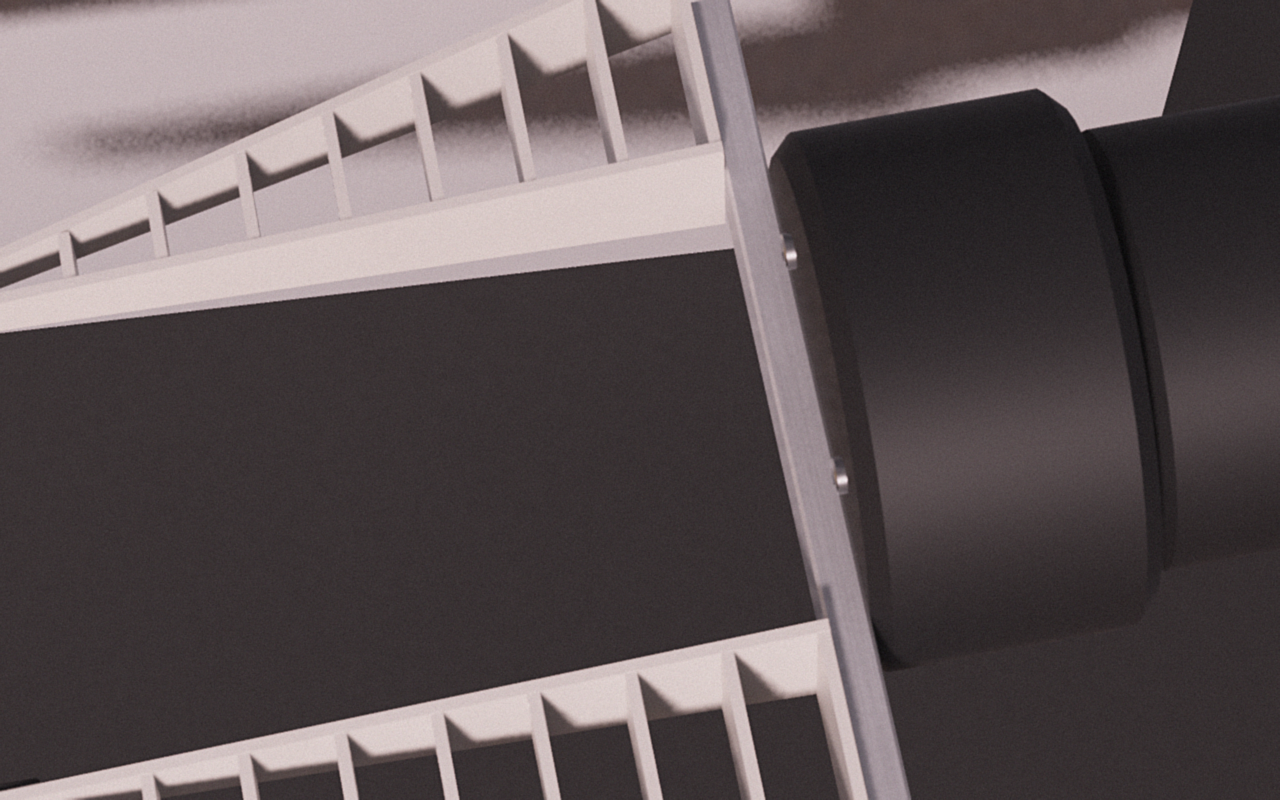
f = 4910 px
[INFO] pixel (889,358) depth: 63.2 centimetres
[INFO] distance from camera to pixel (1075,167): 64.3 centimetres
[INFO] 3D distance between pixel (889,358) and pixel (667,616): 24.1 centimetres
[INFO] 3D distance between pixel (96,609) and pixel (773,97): 15.3 centimetres
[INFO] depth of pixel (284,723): 86.1 centimetres
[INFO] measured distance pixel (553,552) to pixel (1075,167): 24.7 centimetres
